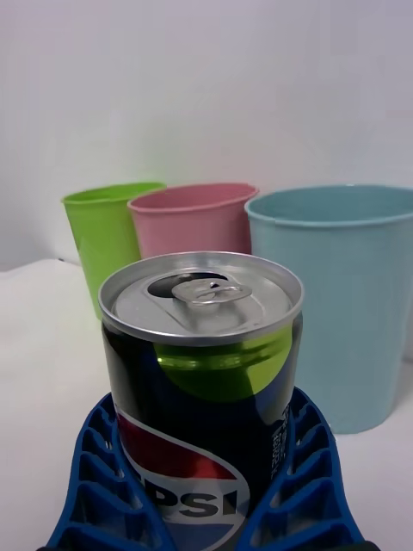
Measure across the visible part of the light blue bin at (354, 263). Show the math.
Actual size ≈ 25.3 cm
Edge pixels: (329, 186), (329, 422)
Size in pixels = 422 - 186 = 236 px
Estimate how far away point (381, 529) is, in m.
0.26
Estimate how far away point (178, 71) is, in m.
0.48
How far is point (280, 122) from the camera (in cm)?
41.9
